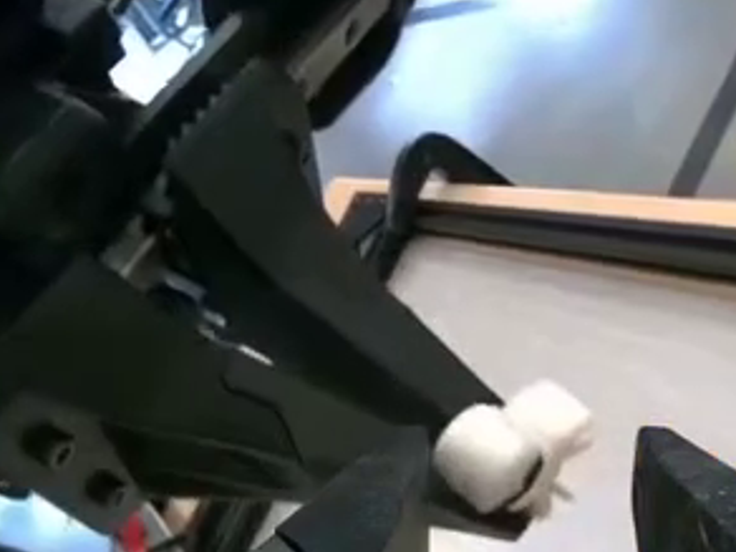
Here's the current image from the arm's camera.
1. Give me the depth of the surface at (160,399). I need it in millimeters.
124 millimeters
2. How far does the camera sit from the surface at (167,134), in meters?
0.148 meters
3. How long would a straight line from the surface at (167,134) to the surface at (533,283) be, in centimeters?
34.5 centimeters
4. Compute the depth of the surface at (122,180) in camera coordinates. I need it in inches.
5.6 inches
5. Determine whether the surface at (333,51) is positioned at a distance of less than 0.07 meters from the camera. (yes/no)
no
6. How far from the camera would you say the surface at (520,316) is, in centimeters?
46.1 centimeters
